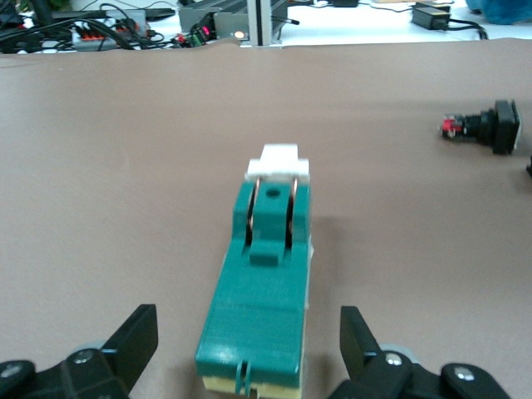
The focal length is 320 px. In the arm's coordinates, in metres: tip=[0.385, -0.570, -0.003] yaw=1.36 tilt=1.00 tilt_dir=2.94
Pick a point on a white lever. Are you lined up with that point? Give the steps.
White lever: pixel (278, 163)
Where the gripper would land if lowered straight down: (248, 324)
Error right in the image: about 0.019 m
Error up in the image: about 0.085 m
Image right, in the arm's axes = (cos(yaw), sin(yaw)) = (cos(1.36), sin(1.36)) = (0.209, 0.978)
Image up, in the arm's axes = (-sin(yaw), cos(yaw)) = (-0.978, 0.209)
Move = error right * image right + error up * image up = 0.019 * (0.209, 0.978) + 0.085 * (-0.978, 0.209) = (-0.079, 0.036) m
New position = tip + move = (0.385, -0.570) + (-0.079, 0.036) = (0.306, -0.534) m
Distance to move = sqrt((-0.079)^2 + 0.036^2) = 0.087 m
Lined up (within 0.02 m)? 0.087 >= 0.02, so no
